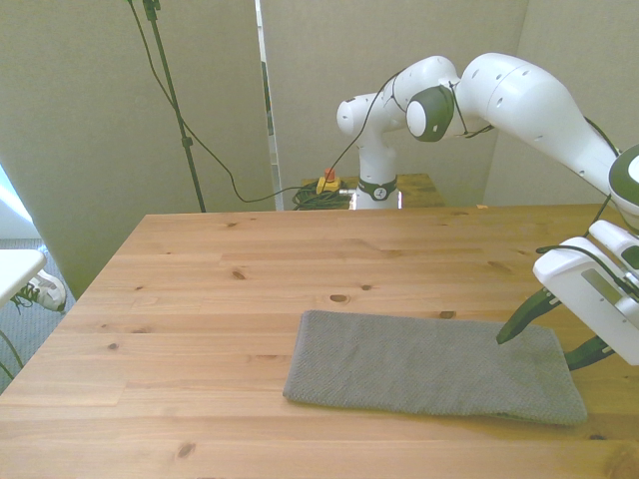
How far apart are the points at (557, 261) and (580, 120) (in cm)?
28.9
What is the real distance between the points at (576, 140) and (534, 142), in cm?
6.1
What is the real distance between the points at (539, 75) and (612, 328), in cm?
39.2
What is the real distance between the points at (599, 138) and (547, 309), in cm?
32.0
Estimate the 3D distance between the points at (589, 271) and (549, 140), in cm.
26.2
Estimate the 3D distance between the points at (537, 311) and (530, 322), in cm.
1.8
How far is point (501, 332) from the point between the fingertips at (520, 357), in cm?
4.9
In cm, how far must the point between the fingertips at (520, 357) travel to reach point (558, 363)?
5.0
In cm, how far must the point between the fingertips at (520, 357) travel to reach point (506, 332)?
5.2
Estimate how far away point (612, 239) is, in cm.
44.4
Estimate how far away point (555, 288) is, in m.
0.482
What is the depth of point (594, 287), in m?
0.473
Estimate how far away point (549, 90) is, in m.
0.599
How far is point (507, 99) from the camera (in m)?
0.635
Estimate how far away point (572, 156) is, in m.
0.636
